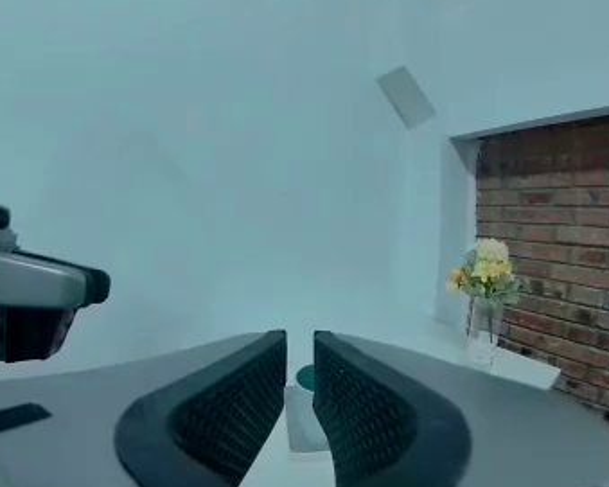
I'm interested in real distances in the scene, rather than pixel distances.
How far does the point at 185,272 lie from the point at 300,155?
470mm

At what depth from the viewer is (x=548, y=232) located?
70.0 cm

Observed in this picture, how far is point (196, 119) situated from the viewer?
0.622 meters

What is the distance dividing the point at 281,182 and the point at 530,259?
0.860 metres

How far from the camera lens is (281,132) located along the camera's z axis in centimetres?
74.2

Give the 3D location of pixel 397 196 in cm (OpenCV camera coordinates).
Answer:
(36.6, -17.4, 101.6)

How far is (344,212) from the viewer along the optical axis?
0.907 metres

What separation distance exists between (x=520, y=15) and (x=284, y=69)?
0.775 m

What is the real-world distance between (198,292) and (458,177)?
955mm

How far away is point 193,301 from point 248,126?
50.5 cm

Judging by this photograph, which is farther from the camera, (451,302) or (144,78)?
(451,302)

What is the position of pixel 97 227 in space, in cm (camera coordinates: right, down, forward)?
(-49.8, -2.0, 56.7)

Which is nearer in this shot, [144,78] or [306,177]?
[144,78]

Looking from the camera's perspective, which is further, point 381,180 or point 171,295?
point 381,180

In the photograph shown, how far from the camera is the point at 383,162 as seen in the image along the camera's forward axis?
0.952 metres

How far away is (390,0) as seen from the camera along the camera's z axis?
2.550 feet

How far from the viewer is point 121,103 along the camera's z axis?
20.42 inches

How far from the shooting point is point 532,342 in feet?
2.553

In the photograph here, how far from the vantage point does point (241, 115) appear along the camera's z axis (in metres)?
0.677

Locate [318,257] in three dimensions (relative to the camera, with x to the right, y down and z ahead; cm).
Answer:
(4.7, 4.8, 89.0)

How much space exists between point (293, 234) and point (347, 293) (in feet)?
1.028
